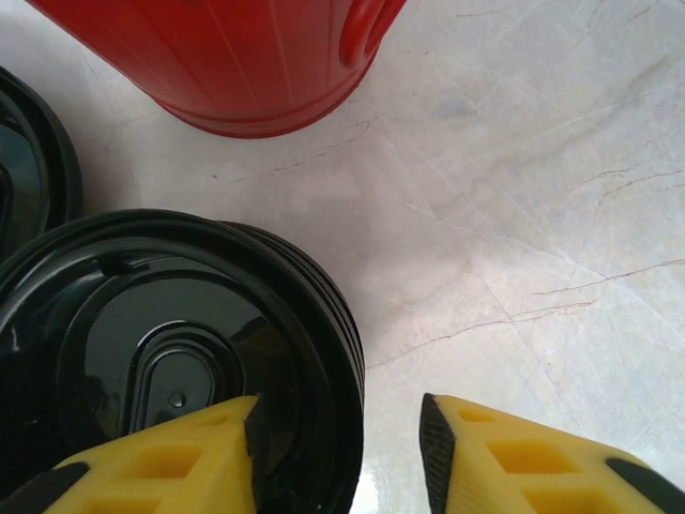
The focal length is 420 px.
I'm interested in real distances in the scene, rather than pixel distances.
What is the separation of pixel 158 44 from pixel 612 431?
18.3cm

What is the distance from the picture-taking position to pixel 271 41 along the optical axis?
0.250 feet

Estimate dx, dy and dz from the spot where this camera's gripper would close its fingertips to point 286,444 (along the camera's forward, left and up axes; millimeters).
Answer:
(9, 14, -10)

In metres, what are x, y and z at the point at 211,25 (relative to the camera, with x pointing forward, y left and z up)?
(0.067, 0.020, 0.037)

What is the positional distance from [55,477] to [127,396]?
0.046 m

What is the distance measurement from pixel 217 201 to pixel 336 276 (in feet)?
0.156

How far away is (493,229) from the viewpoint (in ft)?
0.476

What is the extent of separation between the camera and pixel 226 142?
14.1 centimetres

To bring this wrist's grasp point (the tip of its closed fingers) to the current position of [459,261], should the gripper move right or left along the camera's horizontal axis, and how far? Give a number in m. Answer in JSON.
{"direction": "right", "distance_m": 0.041}

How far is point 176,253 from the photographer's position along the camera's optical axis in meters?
0.083

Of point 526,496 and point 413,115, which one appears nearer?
point 526,496

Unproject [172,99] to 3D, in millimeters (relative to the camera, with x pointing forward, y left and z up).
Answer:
(110, 43, 42)

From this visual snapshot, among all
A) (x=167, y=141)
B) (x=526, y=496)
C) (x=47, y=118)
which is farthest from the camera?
(x=167, y=141)

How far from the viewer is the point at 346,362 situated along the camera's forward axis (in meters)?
0.085

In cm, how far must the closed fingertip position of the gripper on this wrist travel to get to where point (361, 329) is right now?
5.5

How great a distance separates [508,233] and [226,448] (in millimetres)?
117

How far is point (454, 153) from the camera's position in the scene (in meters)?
0.143

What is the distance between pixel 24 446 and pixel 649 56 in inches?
8.50

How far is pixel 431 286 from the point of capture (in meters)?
0.146

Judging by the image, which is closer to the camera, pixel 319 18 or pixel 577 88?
pixel 319 18

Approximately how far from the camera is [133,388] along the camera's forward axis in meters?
0.104

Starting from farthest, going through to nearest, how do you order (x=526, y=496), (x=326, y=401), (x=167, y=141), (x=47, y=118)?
(x=167, y=141), (x=47, y=118), (x=326, y=401), (x=526, y=496)

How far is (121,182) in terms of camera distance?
141 millimetres

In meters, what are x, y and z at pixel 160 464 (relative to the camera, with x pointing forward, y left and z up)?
(0.071, 0.030, -0.035)

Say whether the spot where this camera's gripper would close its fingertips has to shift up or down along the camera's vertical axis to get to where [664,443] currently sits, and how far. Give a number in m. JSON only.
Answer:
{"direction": "down", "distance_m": 0.033}

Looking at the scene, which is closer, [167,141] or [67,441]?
[67,441]

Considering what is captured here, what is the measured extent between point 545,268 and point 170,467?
0.427 ft
